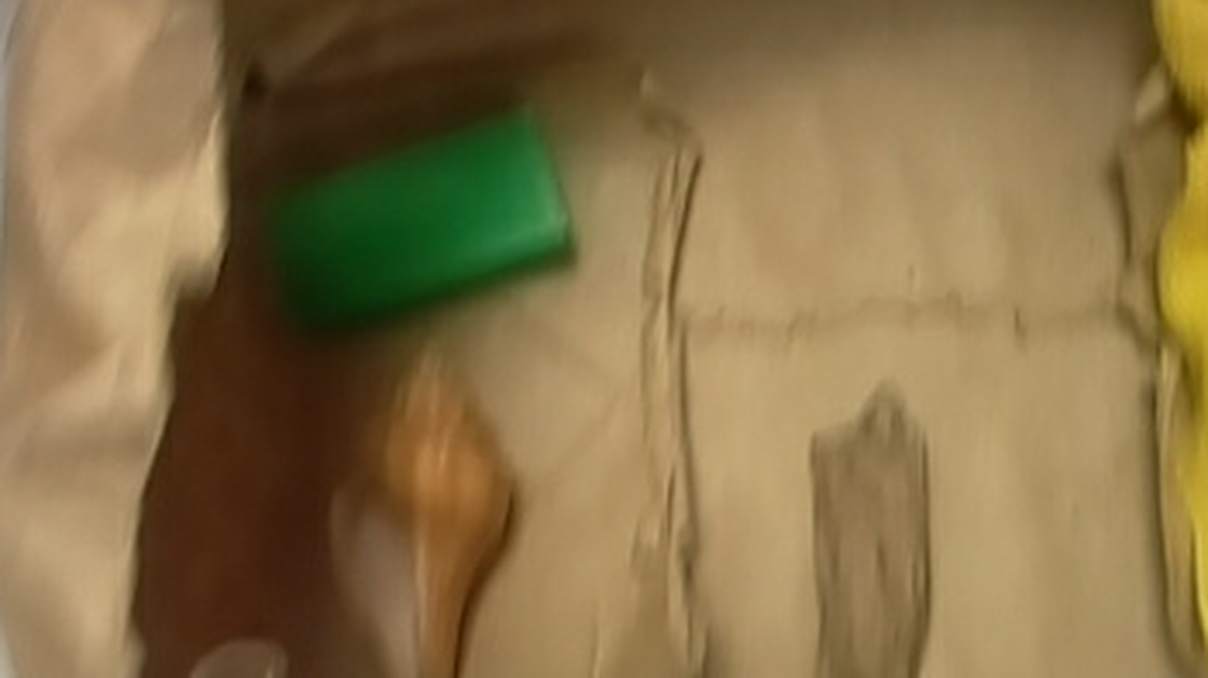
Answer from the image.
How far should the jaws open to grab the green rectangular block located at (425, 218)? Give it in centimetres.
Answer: roughly 3.5 cm
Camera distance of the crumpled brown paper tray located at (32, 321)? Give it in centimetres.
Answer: roughly 14.4 cm
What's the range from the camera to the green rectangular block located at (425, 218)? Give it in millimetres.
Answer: roughly 242 mm
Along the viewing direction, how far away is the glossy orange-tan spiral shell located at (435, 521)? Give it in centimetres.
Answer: roughly 22.7 cm
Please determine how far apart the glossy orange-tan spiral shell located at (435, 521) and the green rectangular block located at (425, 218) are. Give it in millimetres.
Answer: roughly 66 mm
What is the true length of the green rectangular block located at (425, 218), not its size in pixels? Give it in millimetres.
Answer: roughly 64 mm
